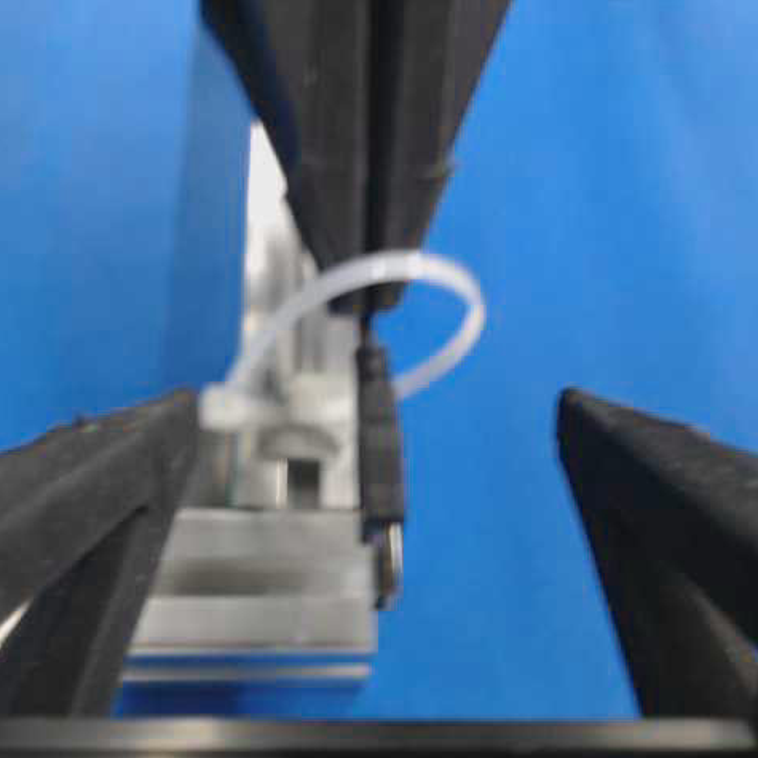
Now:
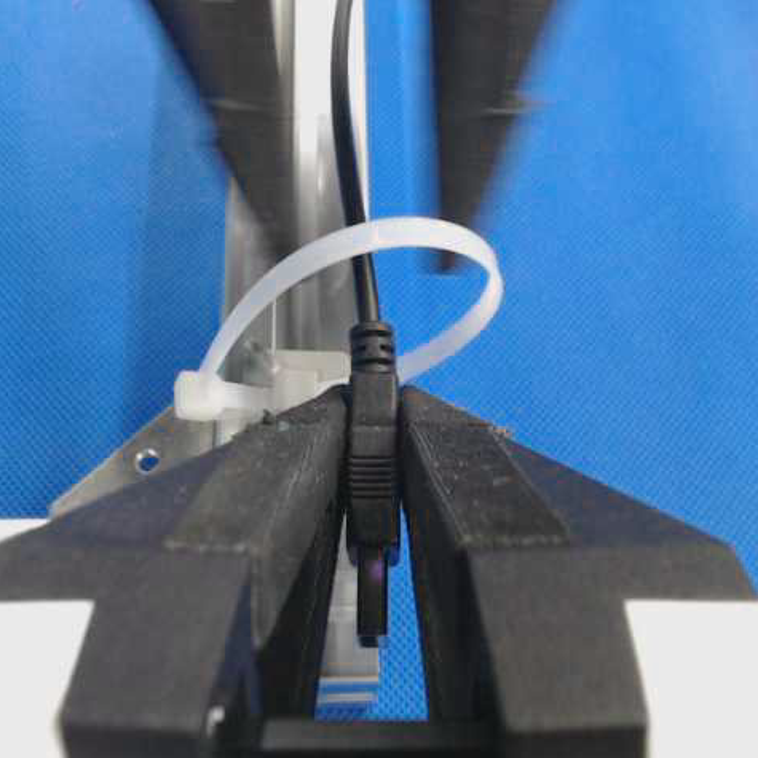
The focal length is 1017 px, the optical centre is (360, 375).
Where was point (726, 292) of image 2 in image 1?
[681, 341]
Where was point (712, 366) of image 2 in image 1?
[668, 403]
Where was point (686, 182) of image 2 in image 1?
[647, 246]
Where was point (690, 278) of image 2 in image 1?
[649, 328]
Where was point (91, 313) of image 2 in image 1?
[122, 345]
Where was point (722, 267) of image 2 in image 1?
[677, 319]
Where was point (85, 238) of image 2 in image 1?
[117, 281]
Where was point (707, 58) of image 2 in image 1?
[667, 140]
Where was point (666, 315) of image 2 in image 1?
[628, 359]
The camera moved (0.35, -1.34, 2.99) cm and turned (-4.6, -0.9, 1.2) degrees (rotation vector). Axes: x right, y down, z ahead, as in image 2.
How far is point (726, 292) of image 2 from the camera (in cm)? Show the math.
In image 1: (681, 341)
Lens distortion: small
With the camera's turn undone = (681, 341) rotated by (4.6, 0.9, -1.2) degrees = (699, 251)
Shift in y = 251 - 292 = -41 px
Pixels from centre = 251 - 375 = -124 px
Depth = (focal length · move down - pixels from centre · move ahead) / shift = (1017 · (-1.34) - (-124) · 2.99) / (-41) = (-1362.78 - (-370.76)) / (-41) = -992.02 / (-41) = 24.2 cm
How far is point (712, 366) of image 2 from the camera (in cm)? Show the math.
In image 1: (668, 403)
Lens distortion: small
With the camera's turn undone = (668, 403) rotated by (4.6, 0.9, -1.2) degrees = (686, 315)
Shift in y = 315 - 366 = -51 px
Pixels from centre = 315 - 375 = -60 px
Depth = (focal length · move down - pixels from centre · move ahead) / shift = (1017 · (-1.34) - (-60) · 2.99) / (-51) = (-1362.78 - (-179.4)) / (-51) = -1183.38 / (-51) = 23.2 cm
